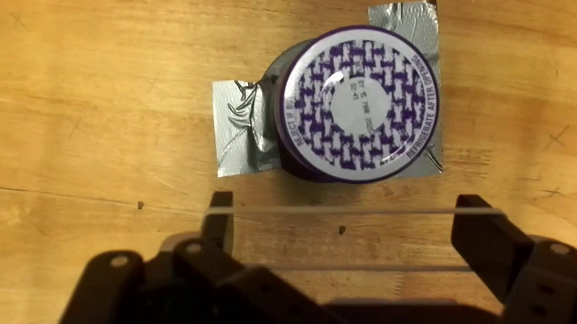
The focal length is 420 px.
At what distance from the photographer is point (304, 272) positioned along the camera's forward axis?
1.042ft

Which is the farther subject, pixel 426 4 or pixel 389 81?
pixel 426 4

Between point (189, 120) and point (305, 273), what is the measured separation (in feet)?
0.475

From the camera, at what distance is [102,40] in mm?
296

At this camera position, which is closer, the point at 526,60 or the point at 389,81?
the point at 389,81

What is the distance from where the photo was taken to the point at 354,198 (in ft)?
1.029

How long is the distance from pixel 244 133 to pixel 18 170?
17.3 cm

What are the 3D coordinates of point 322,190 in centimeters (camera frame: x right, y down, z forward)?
(2.5, 2.1, 31.3)

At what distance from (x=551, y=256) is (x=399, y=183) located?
20.1 cm

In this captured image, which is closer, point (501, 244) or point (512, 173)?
point (501, 244)

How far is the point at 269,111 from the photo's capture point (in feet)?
0.985

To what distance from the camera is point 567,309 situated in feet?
0.286

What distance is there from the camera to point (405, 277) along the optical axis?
12.59 inches

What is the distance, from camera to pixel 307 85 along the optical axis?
0.170 meters

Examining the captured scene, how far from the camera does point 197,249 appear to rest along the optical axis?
4.38 inches

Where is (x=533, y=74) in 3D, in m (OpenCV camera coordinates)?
(0.175, -0.063, 0.306)

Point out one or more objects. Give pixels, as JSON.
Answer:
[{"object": "rubber band", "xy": [332, 210]}]
